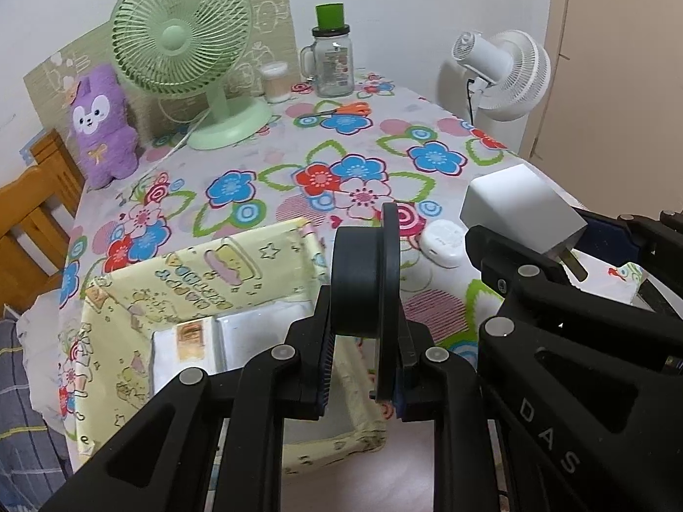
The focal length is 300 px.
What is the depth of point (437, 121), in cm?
48.0
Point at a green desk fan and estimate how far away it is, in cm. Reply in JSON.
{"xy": [183, 37], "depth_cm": 29.0}
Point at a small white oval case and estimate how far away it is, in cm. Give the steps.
Location: (443, 243)
Edge pixels: (440, 219), (444, 268)
Size in pixels = √((444 − 440)² + (268 − 219)²) = 49 px
Actual size ≈ 5.0 cm
Distance from the camera = focal length × actual size ÷ size in pixels = 300 × 5.0 ÷ 49 = 30.6 cm
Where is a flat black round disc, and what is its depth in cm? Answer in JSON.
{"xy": [365, 275], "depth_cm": 8.7}
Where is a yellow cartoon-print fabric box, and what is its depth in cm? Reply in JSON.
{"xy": [196, 282], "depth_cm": 20.5}
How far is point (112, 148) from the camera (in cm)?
39.5
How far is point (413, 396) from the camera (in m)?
0.064
